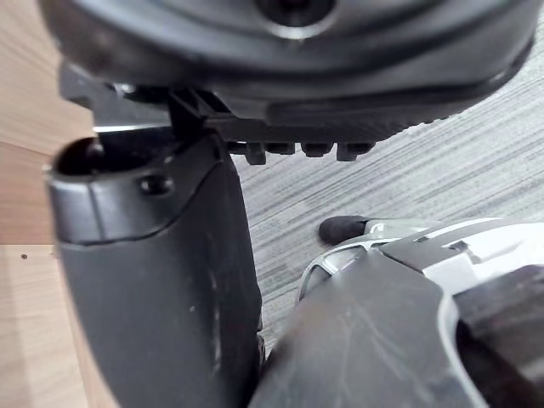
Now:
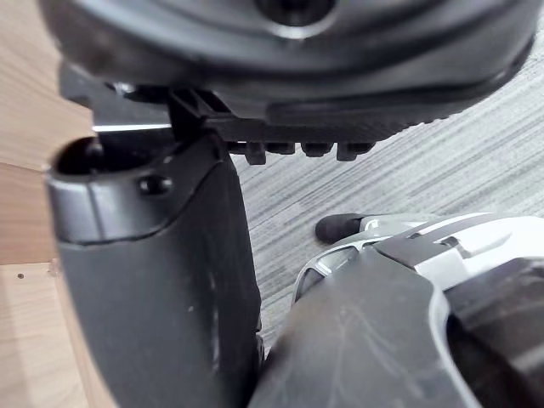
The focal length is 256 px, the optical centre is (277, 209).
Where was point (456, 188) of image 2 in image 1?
[465, 197]
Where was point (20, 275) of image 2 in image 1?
[24, 256]
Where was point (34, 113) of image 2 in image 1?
[45, 96]
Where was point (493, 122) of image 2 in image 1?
[507, 133]
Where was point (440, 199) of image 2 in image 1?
[448, 207]
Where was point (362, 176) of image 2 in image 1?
[370, 179]
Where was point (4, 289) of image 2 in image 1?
[7, 269]
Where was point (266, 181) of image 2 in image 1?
[272, 178]
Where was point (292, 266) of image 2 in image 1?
[294, 264]
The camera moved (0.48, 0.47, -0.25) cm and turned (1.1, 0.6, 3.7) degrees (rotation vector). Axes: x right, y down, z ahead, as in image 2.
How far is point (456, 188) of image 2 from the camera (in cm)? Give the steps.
Same point in image 1: (465, 197)
Lens distortion: small
With the camera's turn undone = (465, 197) rotated by (-1.1, -0.6, -3.7) degrees = (460, 190)
Parallax in x = 460 − 456 = 4 px, too small to triangulate
Depth by eye ≈ 50.6 cm
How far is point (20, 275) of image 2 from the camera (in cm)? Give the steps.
Same point in image 1: (24, 256)
Lens distortion: small
With the camera's turn undone = (24, 256) rotated by (-1.1, -0.6, -3.7) degrees = (21, 278)
Parallax in y = 278 − 275 = 3 px, too small to triangulate
Depth by eye ≈ 57.9 cm
